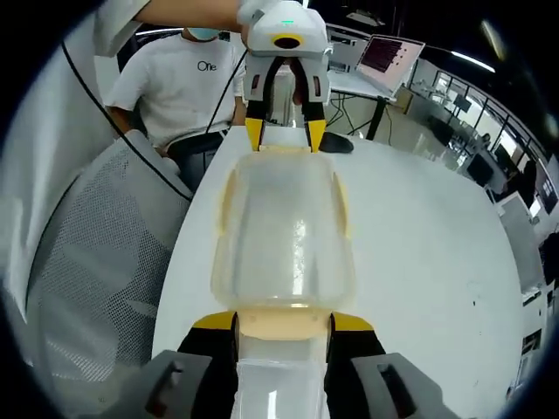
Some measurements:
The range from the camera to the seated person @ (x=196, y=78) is 46.7cm.
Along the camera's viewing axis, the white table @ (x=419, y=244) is 27.2cm out.
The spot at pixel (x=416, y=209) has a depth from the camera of 32.3cm.
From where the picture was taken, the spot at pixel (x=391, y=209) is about 31.6cm away.
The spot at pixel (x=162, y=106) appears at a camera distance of 48.4cm.
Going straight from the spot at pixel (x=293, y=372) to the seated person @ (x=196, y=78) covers 83.3cm.
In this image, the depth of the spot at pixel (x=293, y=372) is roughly 16.4cm.
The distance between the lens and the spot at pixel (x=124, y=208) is 19.2cm.
